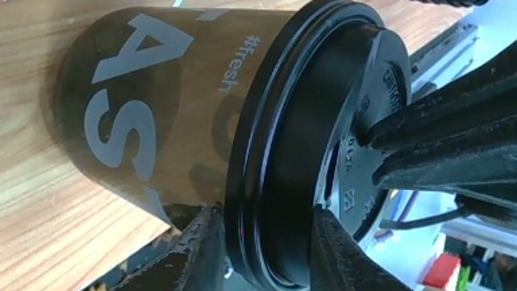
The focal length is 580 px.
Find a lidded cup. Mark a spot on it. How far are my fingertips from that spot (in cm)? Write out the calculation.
Where the fingertips would meet: pixel (264, 218), depth ~ 14.9 cm
Lidded cup: pixel (160, 107), depth ~ 16.1 cm
Forward = object depth - fingertip depth = 16.1 - 14.9 = 1.2 cm
Right of the fingertips ~ -2.9 cm
Down from the fingertips ~ -2.9 cm
Straight-line distance = sqrt(forward**2 + right**2 + down**2) = sqrt(1.2**2 + (-2.9)**2 + (-2.9)**2) = 4.3 cm
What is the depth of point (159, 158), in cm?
16.2
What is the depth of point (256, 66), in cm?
14.7
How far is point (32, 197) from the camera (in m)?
0.200
